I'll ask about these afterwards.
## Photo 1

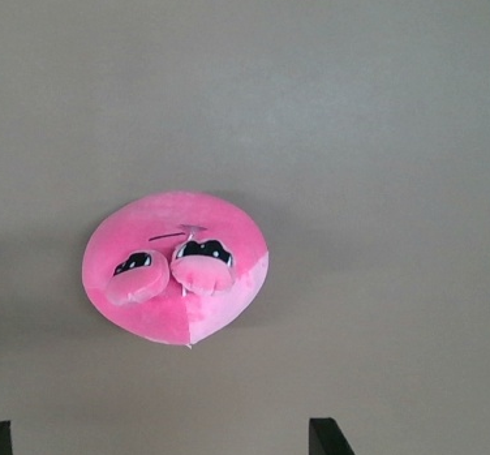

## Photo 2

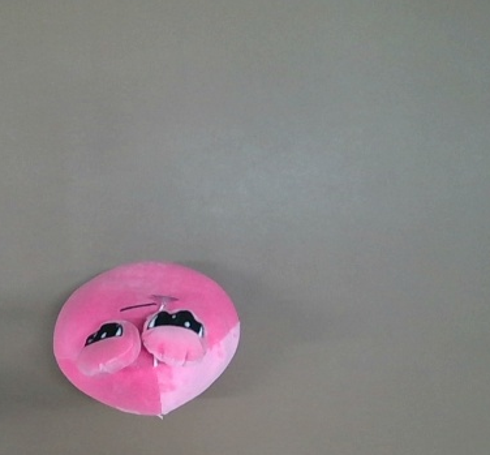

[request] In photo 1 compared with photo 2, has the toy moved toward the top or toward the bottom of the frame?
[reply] toward the top
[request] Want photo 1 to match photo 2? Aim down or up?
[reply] up
